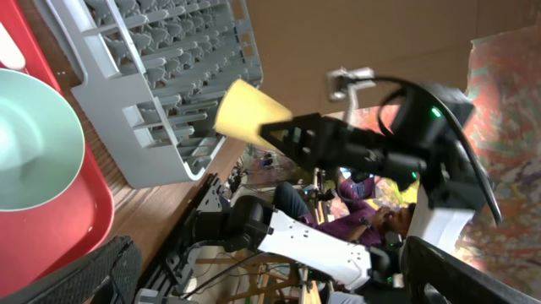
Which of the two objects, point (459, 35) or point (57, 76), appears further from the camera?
point (459, 35)

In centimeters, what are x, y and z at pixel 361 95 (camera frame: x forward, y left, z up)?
(88.7, -29.2, 18.5)

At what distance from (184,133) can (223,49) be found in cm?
31.1

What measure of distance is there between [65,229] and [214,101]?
0.289 meters

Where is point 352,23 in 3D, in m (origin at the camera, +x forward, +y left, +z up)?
(0.788, -0.236, 0.375)

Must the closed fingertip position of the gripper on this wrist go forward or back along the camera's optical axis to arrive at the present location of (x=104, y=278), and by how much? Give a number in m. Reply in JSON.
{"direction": "back", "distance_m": 0.019}

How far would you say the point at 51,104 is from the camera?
26.6 centimetres

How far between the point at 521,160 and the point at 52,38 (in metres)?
2.784

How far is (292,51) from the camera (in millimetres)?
852

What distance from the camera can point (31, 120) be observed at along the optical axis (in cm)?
27.1

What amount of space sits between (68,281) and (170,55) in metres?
0.381

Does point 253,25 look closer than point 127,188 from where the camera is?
No

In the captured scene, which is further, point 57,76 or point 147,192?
point 147,192

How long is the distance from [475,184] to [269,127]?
0.247 meters

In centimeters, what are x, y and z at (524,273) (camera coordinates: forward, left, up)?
(245.2, -228.1, -108.6)

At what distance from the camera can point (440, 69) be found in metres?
0.834

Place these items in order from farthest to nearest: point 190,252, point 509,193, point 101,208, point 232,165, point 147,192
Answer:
point 509,193, point 232,165, point 190,252, point 147,192, point 101,208

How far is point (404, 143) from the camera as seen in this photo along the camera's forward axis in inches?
12.80

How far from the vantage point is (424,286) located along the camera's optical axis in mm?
82

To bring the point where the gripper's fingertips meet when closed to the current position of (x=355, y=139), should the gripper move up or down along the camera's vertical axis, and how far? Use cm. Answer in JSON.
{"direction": "up", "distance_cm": 4.9}

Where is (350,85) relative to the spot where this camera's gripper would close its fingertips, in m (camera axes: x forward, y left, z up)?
(0.232, -0.095, 0.114)

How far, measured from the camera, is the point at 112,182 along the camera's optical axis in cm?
37.3

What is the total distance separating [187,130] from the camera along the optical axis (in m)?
0.405

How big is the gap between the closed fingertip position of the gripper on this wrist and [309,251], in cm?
38.9

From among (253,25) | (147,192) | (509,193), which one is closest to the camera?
(147,192)

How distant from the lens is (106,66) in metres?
0.302

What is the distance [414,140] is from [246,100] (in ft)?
0.663
